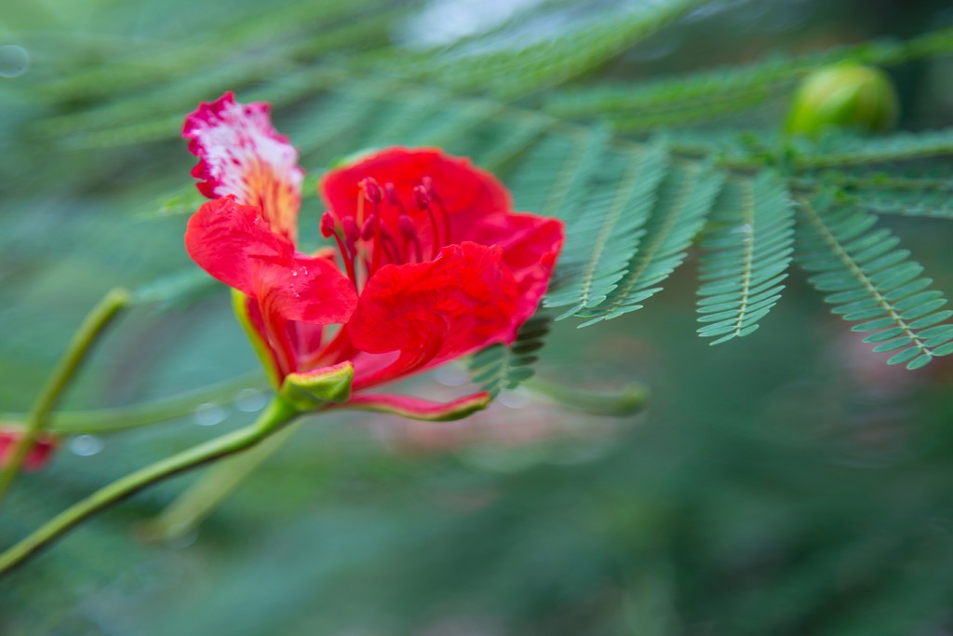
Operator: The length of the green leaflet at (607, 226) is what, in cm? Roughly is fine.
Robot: About 4 centimetres.
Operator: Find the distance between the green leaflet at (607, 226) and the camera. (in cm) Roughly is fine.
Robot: About 28 centimetres.
